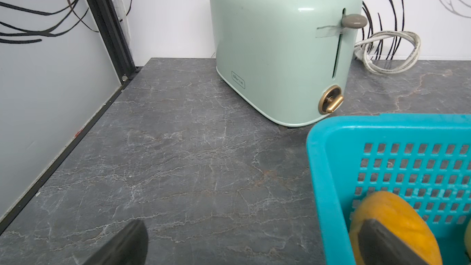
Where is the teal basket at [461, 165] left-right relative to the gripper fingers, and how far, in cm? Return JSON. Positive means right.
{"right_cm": 17.0}

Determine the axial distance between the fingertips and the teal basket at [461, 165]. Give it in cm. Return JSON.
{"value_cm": 8.5}

